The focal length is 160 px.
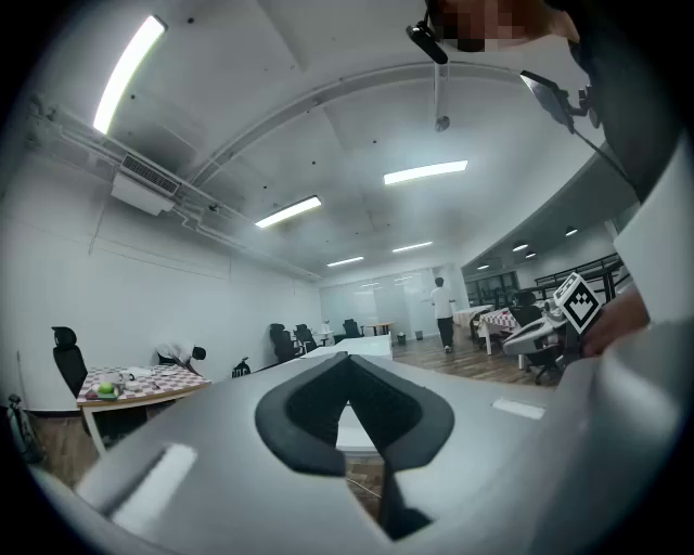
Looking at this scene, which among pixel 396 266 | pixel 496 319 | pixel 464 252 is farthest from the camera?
pixel 396 266

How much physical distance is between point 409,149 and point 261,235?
13.826ft

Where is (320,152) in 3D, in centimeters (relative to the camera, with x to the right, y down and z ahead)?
(-44.1, -208.3, 239.2)

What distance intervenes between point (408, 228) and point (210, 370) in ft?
22.197

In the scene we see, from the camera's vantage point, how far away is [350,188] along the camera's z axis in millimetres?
3375

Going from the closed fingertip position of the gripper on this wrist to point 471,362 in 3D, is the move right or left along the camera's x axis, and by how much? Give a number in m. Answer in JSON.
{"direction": "right", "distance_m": 2.279}

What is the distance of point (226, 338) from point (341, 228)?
14.002ft

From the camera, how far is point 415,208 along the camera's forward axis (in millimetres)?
4409

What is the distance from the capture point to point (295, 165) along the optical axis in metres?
2.568

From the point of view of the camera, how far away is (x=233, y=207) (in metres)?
3.217

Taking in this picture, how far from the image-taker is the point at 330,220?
4.563 m

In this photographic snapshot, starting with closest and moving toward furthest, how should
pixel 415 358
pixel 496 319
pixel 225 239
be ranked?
pixel 496 319, pixel 225 239, pixel 415 358

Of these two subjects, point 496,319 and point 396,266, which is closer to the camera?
point 496,319

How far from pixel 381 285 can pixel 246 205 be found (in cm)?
511.4

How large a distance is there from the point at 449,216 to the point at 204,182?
21.603ft

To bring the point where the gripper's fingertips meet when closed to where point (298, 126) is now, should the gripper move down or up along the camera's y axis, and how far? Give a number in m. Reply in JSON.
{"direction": "up", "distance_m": 2.227}

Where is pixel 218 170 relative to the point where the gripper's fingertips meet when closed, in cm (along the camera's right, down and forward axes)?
(-201.3, -168.6, 181.2)

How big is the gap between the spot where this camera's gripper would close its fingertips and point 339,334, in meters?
6.647

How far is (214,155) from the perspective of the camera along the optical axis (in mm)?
1603

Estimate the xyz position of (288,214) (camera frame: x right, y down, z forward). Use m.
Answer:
(-0.947, -1.000, 2.534)

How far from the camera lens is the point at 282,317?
4.725m

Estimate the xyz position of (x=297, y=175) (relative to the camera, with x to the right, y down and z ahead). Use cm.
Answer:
(-93.6, -191.7, 280.2)

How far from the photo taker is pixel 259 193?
3.030 metres

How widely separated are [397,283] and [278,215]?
4.876 metres

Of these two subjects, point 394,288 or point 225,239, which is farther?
point 394,288

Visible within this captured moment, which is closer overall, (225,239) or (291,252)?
(225,239)

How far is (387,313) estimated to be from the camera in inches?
233.83
